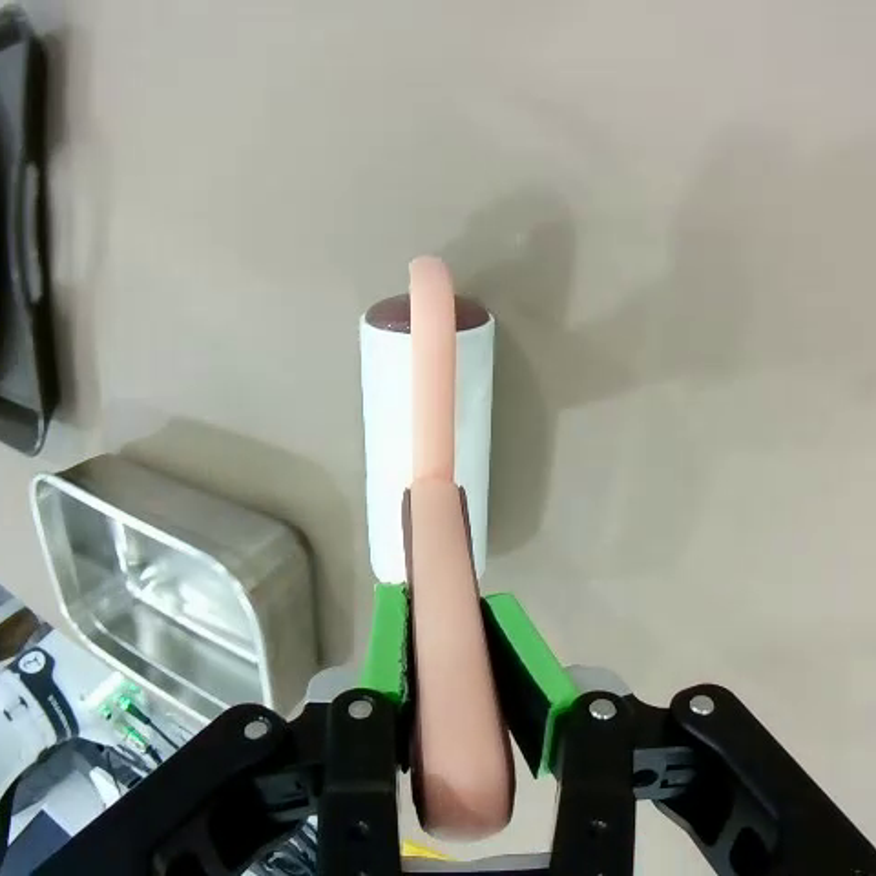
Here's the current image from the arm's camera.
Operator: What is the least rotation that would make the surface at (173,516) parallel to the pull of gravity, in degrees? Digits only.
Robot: 12
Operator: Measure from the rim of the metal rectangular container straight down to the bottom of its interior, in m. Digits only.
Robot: 0.056
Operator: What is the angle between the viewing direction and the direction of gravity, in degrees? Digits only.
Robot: 35
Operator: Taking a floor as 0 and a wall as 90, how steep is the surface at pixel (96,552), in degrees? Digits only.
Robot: 84
